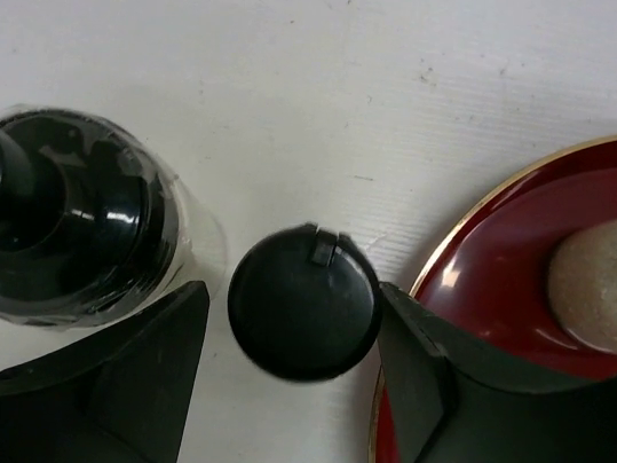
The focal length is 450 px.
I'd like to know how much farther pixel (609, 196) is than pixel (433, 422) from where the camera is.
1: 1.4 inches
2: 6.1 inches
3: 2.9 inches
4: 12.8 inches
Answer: 2
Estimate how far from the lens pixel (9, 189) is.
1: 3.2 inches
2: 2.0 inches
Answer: 1
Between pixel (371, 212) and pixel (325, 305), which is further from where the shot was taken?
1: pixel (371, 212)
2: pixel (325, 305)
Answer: 1
